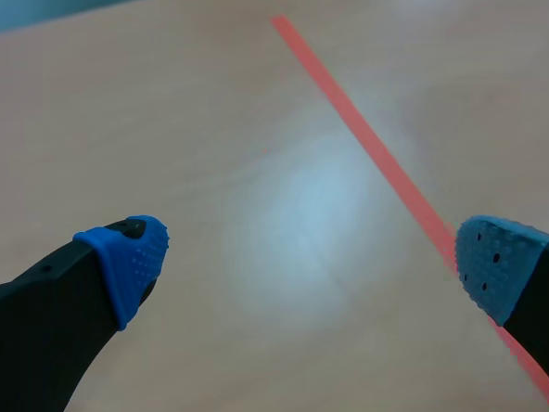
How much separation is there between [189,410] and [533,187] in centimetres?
32.6

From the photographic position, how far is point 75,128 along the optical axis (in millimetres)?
330

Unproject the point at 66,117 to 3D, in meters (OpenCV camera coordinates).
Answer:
(-0.189, -0.081, 0.336)

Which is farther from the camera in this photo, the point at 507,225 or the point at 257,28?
the point at 257,28

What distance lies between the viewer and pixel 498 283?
0.294 ft

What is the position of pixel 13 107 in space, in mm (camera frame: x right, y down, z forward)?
(-240, -91, 340)

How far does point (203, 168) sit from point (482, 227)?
25.2 centimetres

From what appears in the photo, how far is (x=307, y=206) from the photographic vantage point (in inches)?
11.78

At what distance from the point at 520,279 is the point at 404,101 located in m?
0.299

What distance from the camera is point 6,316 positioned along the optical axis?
0.061 m

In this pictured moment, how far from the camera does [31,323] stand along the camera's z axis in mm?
67

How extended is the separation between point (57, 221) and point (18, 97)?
14.1 centimetres

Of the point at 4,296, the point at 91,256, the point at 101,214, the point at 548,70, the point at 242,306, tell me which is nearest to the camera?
the point at 4,296

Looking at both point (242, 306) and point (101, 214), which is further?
point (101, 214)

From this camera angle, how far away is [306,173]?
12.31 inches

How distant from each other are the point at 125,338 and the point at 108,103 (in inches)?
8.44

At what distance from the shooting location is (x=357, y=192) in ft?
1.000

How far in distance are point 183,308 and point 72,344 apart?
0.192 m

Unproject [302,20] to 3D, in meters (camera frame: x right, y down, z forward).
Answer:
(0.031, -0.200, 0.395)

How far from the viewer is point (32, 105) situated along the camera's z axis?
34.1 centimetres

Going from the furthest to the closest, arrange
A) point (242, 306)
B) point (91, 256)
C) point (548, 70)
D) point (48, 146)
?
point (548, 70)
point (48, 146)
point (242, 306)
point (91, 256)

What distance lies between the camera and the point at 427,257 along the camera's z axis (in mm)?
280

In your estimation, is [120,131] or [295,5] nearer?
[120,131]
